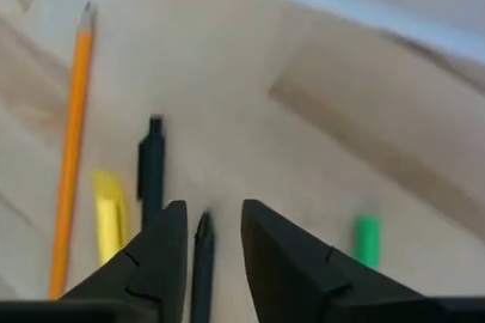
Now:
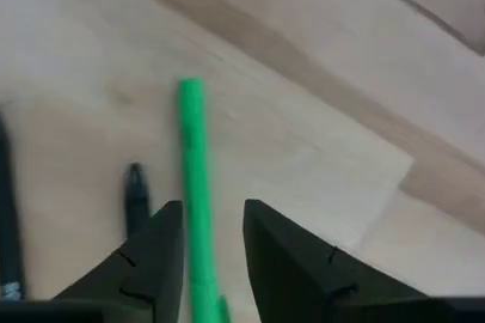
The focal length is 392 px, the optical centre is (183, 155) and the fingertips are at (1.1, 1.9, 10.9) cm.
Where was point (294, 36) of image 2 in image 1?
[477, 194]
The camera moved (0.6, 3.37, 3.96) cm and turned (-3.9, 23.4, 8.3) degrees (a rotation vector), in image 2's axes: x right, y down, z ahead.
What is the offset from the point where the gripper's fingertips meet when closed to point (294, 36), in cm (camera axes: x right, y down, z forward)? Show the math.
In image 1: (477, 194)
Lens distortion: small
Corrected for the turn = (477, 194) rotated by (3.9, -23.4, -8.3) degrees = (277, 138)
Disparity in y = 138 - 36 = 102 px
Pixels from centre = 138 - 155 = -17 px
Depth = (focal length × move down - pixels from centre × move ahead) / disparity = (392 × 3.37 - (-17) × 3.96) / 102 = (1321.04 - (-67.32)) / 102 = 1388.36 / 102 = 13.6 cm
Right of the camera = (x - centre x) × depth / focal length = (294 - 183) × 13.6 / 392 = 3.9 cm
Down from the camera = (y - centre y) × depth / focal length = (36 - 155) × 13.6 / 392 = -4.1 cm
From the fingertips = (right, down, depth) - fingertips = (3.9, -4.1, 13.6) - (1.1, 1.9, 10.9) = (2.8, -6.0, 2.7) cm
Between the fingers? no
